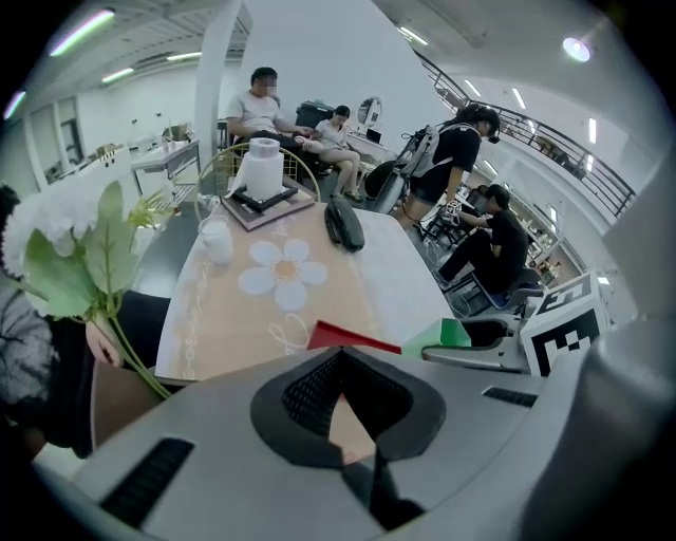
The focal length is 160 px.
front-most of the tray at (x=350, y=337), the cup at (x=453, y=333)	the cup
front-most of point (x=453, y=184), point (x=210, y=347)	point (x=210, y=347)
front-most of point (x=230, y=245), point (x=406, y=280)	point (x=230, y=245)
